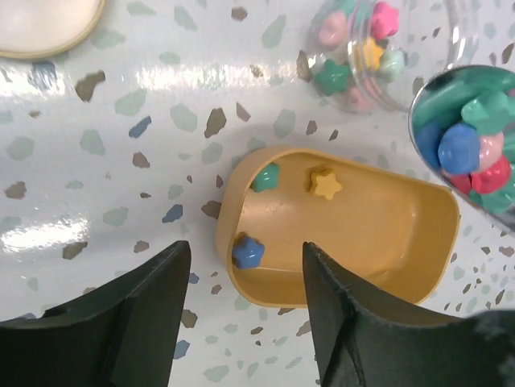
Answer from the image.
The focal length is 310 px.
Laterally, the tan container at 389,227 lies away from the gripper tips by 120 millimetres to the right.
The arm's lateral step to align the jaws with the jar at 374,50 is 86 millimetres to the right.
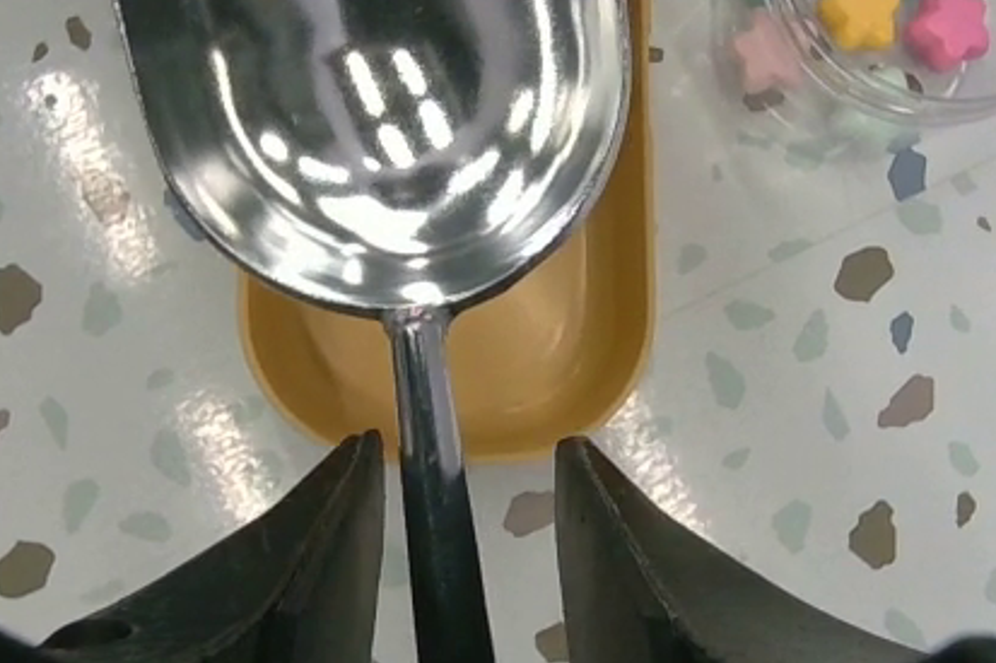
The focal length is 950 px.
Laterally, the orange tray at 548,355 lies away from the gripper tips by 22 millimetres to the right.
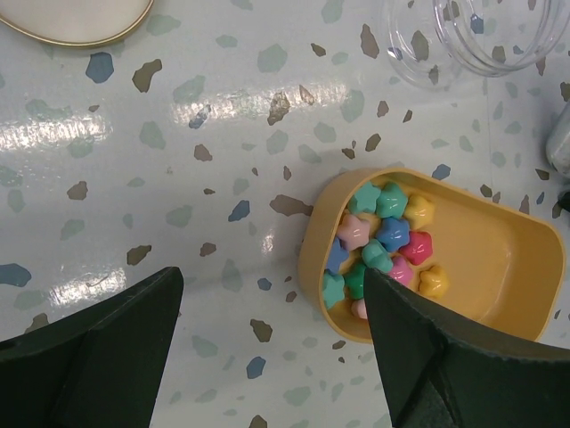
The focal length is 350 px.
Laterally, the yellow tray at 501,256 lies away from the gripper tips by 179 millimetres to the right.
